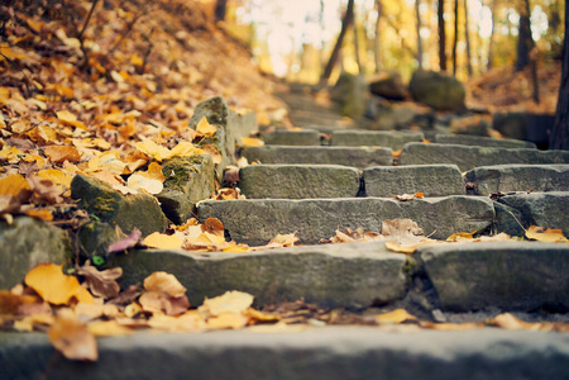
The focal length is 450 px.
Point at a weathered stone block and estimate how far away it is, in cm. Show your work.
Position in the image: (282, 272)
Edges: (113, 262), (403, 278)
Apparent size = √((403 − 113)² + (278 − 262)²) = 290 px
Physical size ≈ 56.0 cm
Distance = focal length × physical size / apparent size = 450 × 56.0 / 290 = 86.9 cm
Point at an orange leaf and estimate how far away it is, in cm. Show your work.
Position in the image: (56, 285)
Edges: (28, 272), (92, 300)
Apparent size = √((92 − 28)² + (300 − 272)²) = 70 px
Physical size ≈ 12.0 cm
Distance = focal length × physical size / apparent size = 450 × 12.0 / 70 = 77.1 cm
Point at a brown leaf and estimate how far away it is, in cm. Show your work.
Position in the image: (72, 337)
Edges: (56, 317), (94, 360)
Apparent size = √((94 − 56)² + (360 − 317)²) = 57 px
Physical size ≈ 8.0 cm
Distance = focal length × physical size / apparent size = 450 × 8.0 / 57 = 63.2 cm
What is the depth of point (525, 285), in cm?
82.8
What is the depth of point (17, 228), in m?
0.75
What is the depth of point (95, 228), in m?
0.86
